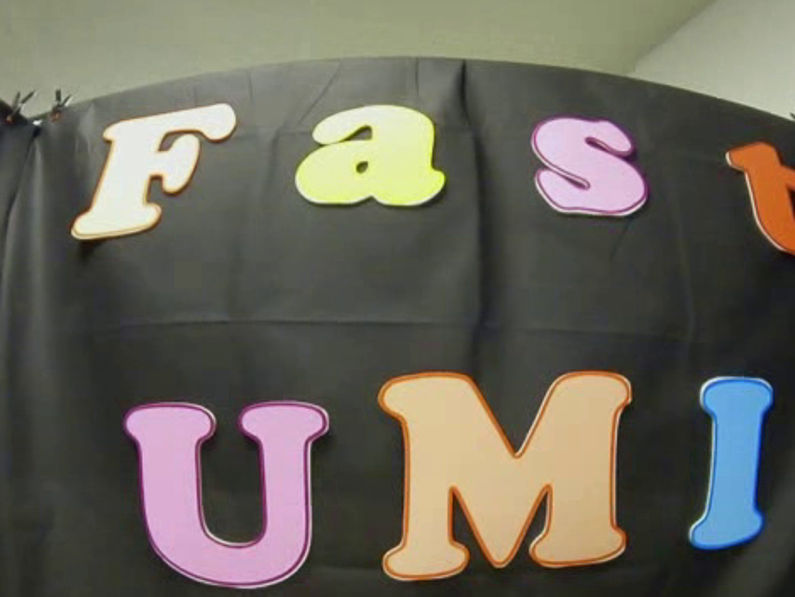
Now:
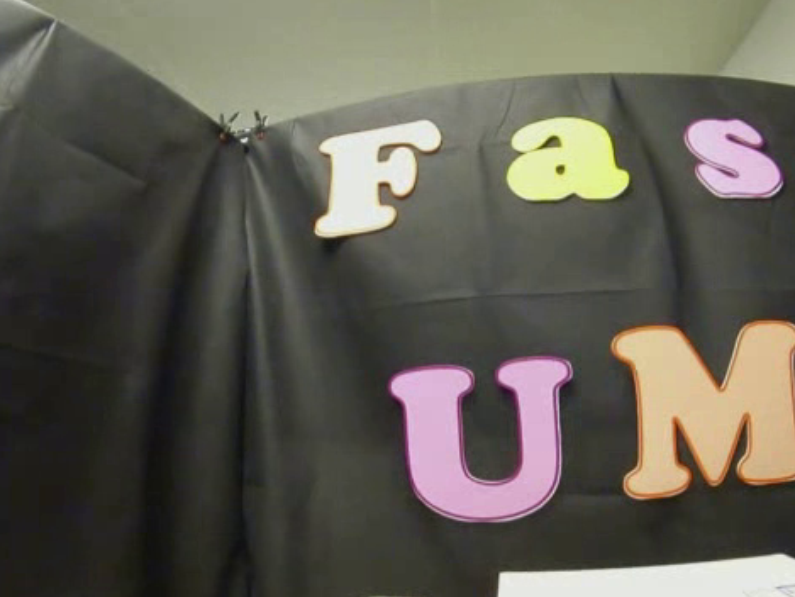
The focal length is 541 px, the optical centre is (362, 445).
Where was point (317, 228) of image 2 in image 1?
[75, 228]
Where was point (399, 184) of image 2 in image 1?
[172, 178]
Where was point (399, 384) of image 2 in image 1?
[134, 422]
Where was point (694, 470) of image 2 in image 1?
[473, 549]
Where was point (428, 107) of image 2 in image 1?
[233, 89]
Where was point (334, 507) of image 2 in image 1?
[64, 558]
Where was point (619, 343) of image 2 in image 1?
[390, 392]
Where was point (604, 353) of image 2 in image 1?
[370, 403]
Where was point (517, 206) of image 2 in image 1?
[301, 210]
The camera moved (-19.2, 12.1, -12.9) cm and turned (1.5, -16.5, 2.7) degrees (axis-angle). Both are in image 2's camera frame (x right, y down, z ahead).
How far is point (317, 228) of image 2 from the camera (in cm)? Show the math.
In image 1: (75, 228)
Lens distortion: too large to triangulate
Depth by eye ≈ 110.1 cm
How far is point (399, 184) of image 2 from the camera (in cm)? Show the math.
In image 1: (172, 178)
Lens distortion: too large to triangulate
Depth by eye ≈ 103.9 cm
